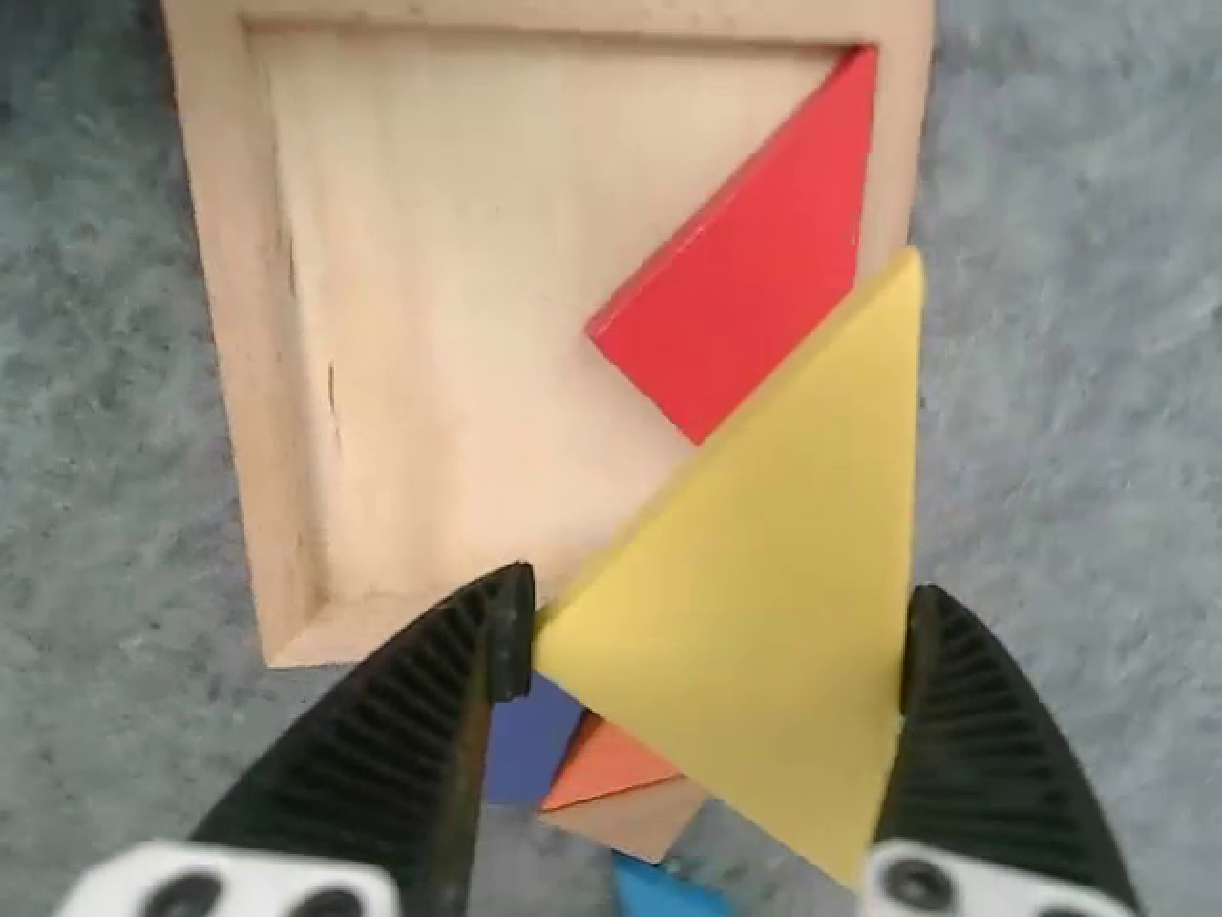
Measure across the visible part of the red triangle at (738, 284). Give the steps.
Actual size: about 6.1 cm
Edge pixels: (640, 386), (868, 152)
Size in the image = sqrt((868 - 640)^2 + (386 - 152)^2) = 327 px
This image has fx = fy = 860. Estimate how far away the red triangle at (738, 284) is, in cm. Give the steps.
Depth = focal length * actual size / size in the image = 860 * 6.1 / 327 = 16.0 cm
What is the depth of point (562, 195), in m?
0.156
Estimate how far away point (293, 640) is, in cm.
16.5
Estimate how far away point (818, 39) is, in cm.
15.5
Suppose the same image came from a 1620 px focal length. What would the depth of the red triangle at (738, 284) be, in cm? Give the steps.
Depth = focal length * actual size / size in the image = 1620 * 6.1 / 327 = 30.2 cm
